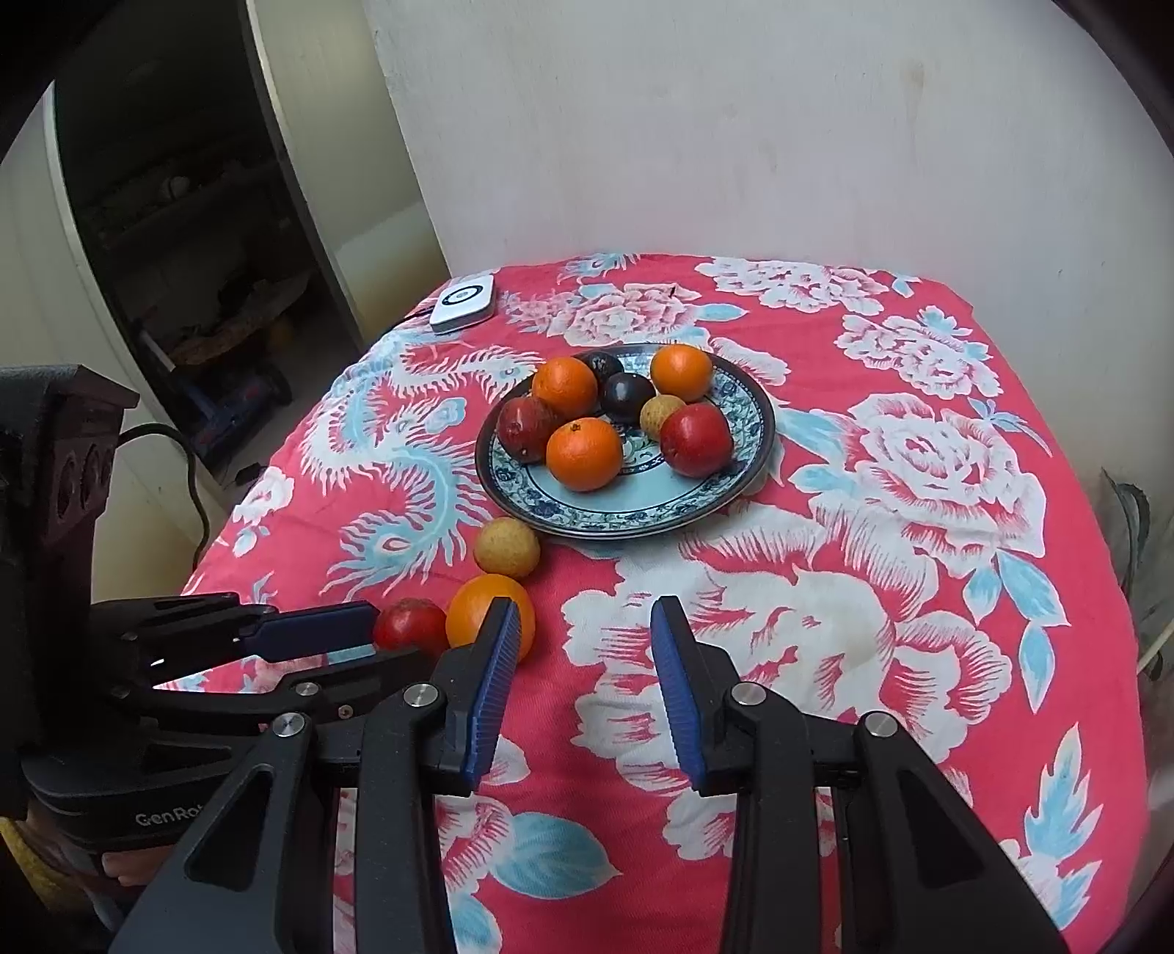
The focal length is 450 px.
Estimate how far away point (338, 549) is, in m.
0.22
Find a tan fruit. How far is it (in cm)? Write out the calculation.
Position in the image: (507, 547)
Endpoints: (474, 539), (540, 556)
Size in pixels = √((540 - 474)² + (556 - 539)²) = 68 px
True size ≈ 2.7 cm
Distance from the camera = focal length × true size / size in pixels = 450 × 2.7 / 68 = 17.9 cm
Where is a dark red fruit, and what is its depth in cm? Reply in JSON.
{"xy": [409, 624], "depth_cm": 14.9}
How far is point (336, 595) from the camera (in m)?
0.20
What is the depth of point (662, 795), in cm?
11.6
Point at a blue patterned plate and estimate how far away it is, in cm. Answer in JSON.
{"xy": [756, 456], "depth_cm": 18.5}
